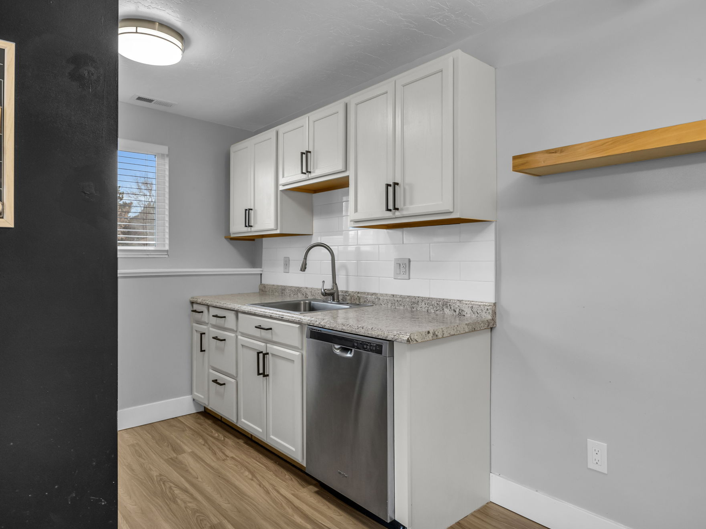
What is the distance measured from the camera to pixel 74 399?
3.43 feet

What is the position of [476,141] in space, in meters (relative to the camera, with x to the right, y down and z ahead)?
(0.59, -0.59, 2.15)

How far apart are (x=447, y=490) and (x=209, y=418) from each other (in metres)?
2.09

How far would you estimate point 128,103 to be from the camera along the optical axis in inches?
131

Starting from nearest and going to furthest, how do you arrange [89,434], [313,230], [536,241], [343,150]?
[89,434]
[536,241]
[343,150]
[313,230]

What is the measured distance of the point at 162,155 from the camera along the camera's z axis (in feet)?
11.5

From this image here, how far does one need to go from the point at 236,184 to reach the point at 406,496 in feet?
8.77

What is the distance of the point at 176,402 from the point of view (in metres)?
3.48

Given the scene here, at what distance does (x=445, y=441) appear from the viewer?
2.02 meters

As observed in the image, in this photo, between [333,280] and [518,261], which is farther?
[333,280]

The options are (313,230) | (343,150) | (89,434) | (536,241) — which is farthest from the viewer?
(313,230)

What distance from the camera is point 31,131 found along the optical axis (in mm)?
999

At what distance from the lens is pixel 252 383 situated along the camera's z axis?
9.25 feet

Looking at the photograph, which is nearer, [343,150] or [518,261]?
[518,261]

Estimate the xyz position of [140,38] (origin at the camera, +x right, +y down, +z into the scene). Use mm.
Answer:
(-1054, -1120, 2204)

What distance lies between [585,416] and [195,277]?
9.53 ft

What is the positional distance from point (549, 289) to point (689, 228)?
580mm

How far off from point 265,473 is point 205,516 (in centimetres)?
47

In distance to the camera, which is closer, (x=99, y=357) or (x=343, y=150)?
(x=99, y=357)

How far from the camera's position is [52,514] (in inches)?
40.4

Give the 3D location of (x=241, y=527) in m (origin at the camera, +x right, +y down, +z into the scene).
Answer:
(-0.51, 1.20, 2.03)

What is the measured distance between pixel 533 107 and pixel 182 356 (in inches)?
119

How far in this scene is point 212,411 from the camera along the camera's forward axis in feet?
11.2
